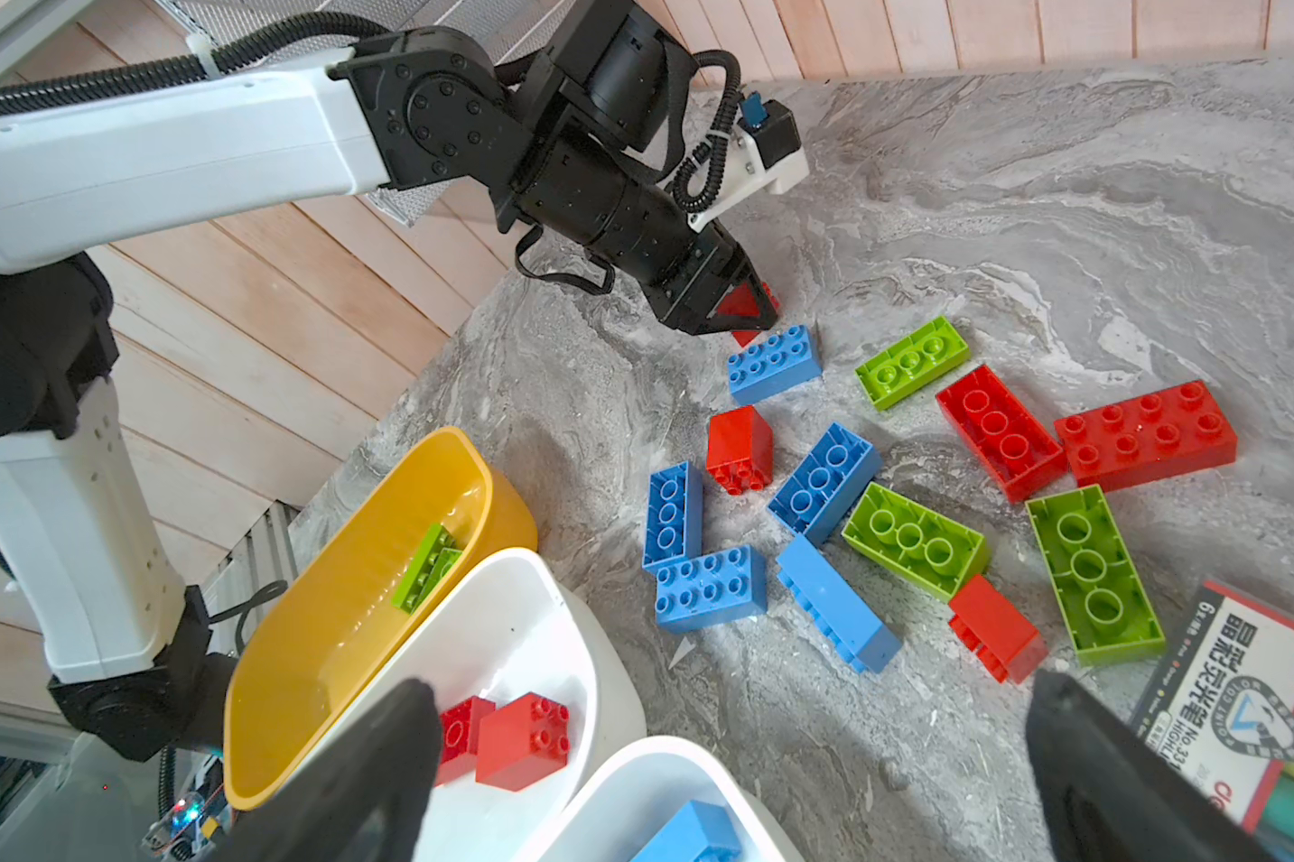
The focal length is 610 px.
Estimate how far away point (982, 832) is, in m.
0.242
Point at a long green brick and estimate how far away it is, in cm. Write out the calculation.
Location: (934, 350)
Edge pixels: (865, 391), (958, 335)
Apparent size = √((958 - 865)² + (391 - 335)²) = 109 px
Physical size ≈ 6.5 cm
Depth = focal length · physical size / apparent size = 610 · 6.5 / 109 = 36.4 cm
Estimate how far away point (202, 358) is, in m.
0.674
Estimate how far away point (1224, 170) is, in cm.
35.1
